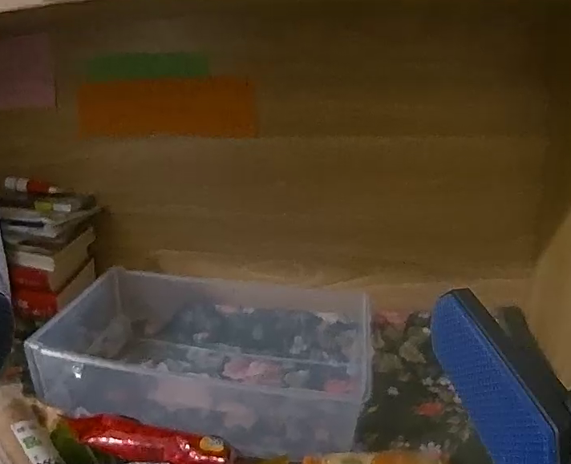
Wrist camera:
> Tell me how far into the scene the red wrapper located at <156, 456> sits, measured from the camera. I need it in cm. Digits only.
26.3
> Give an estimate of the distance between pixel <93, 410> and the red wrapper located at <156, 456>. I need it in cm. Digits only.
11.7
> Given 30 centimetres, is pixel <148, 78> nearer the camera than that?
no
